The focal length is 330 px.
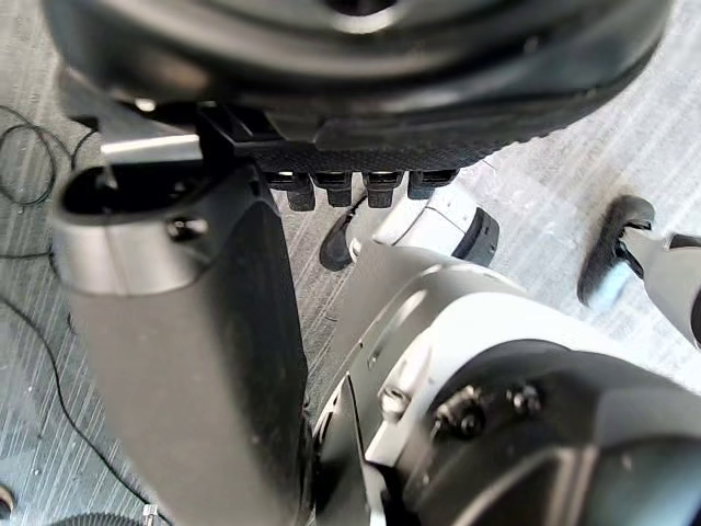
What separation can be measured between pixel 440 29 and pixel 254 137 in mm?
37

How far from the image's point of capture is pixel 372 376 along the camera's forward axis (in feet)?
0.347

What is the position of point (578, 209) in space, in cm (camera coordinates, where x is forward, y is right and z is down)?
(55.7, 37.6, -9.7)

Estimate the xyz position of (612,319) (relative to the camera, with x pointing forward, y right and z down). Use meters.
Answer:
(0.597, 0.466, 0.095)

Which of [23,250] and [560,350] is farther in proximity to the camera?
[23,250]

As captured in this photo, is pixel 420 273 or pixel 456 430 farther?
pixel 420 273

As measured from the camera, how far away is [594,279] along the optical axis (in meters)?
0.561

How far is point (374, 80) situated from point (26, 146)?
34.98 inches

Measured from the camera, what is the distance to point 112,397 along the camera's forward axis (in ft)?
0.156

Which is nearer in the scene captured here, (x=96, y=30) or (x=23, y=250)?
(x=96, y=30)

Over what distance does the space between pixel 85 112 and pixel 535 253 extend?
64.1 cm

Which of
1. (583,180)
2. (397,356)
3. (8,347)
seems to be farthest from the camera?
(8,347)

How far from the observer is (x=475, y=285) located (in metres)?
0.103

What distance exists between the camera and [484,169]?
55.5 cm

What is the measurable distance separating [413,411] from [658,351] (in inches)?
29.94

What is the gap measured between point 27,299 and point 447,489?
3.181 ft

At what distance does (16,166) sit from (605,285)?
1121 mm

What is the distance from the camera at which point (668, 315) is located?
41.8 cm

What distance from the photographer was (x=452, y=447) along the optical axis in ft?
0.235

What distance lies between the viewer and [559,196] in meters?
0.555

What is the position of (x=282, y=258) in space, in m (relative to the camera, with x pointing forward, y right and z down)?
(0.066, -0.015, -0.002)

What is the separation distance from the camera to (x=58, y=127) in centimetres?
61.1

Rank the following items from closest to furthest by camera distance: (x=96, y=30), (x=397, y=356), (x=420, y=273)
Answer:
1. (x=96, y=30)
2. (x=397, y=356)
3. (x=420, y=273)
